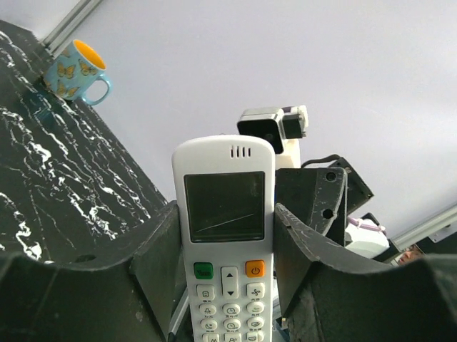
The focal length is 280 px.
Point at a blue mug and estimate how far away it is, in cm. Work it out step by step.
Location: (78, 67)
Edges: (61, 98), (99, 57)
Apparent size = √((99 − 61)² + (98 − 57)²) = 56 px
True size ≈ 13.1 cm
Depth = focal length × true size / apparent size = 280 × 13.1 / 56 = 65.5 cm
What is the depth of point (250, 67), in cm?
73.1
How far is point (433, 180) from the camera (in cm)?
73.9
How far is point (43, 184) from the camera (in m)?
0.451
